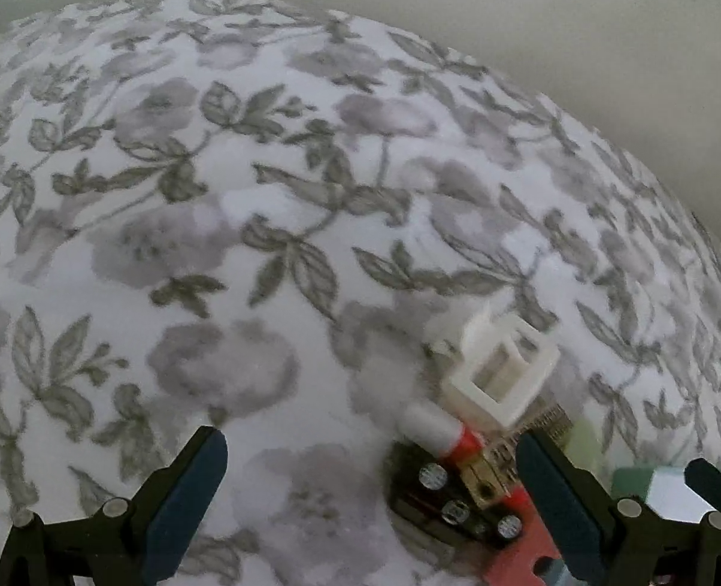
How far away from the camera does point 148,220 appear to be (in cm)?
15.5

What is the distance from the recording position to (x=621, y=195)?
0.263 meters

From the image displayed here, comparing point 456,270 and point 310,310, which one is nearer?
point 310,310

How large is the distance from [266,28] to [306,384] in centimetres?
29.4

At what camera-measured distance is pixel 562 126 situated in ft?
0.909

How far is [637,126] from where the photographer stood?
0.998 feet

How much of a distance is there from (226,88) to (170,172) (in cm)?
8.0

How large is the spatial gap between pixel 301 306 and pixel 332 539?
4.24 inches

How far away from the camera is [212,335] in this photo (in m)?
0.157

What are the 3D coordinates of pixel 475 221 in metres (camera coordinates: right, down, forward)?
(0.063, -0.040, 0.194)

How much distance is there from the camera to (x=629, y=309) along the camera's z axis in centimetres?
20.6

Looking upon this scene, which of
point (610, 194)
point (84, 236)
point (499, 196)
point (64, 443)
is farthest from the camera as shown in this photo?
point (610, 194)

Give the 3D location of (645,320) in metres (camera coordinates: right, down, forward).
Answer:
(0.207, 0.014, 0.208)

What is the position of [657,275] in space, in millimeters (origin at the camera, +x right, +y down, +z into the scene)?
(251, -22, 238)

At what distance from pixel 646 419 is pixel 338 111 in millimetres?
298

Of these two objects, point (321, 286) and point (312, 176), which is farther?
point (312, 176)

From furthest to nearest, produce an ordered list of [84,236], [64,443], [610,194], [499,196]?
1. [610,194]
2. [499,196]
3. [84,236]
4. [64,443]

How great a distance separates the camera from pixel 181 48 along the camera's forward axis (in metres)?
0.229

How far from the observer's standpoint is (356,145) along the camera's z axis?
21.2 cm

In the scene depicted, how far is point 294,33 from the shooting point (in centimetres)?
25.4

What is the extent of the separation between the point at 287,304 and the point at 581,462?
170 mm

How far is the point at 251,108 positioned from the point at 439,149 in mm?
125

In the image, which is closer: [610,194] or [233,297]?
[233,297]
